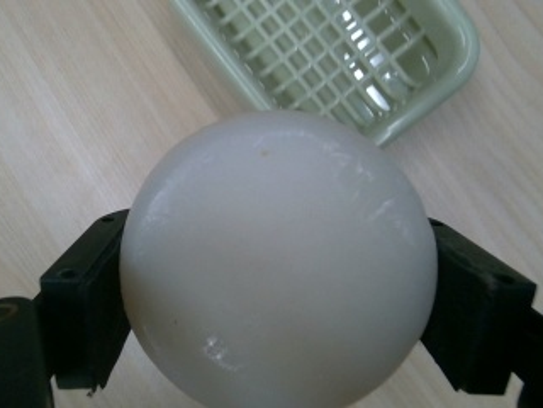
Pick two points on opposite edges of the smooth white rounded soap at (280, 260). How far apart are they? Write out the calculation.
Physical span ≈ 6.4 cm
Edges: (121, 260), (435, 260)
Apparent span = 435 - 121 = 314 px
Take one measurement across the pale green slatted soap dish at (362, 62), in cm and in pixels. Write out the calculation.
Physical span ≈ 9.4 cm
Edges: (224, 73), (470, 73)
Apparent span = 470 - 224 = 246 px
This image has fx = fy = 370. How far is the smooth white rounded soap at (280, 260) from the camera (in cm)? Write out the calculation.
Depth = focal length · physical span / apparent span = 370 · 6.4 / 314 = 7.5 cm
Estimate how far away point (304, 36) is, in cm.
16.1
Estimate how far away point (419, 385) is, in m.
0.176
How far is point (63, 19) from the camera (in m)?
0.186
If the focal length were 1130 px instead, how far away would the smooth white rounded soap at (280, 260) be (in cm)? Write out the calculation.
Depth = focal length · physical span / apparent span = 1130 · 6.4 / 314 = 23.0 cm
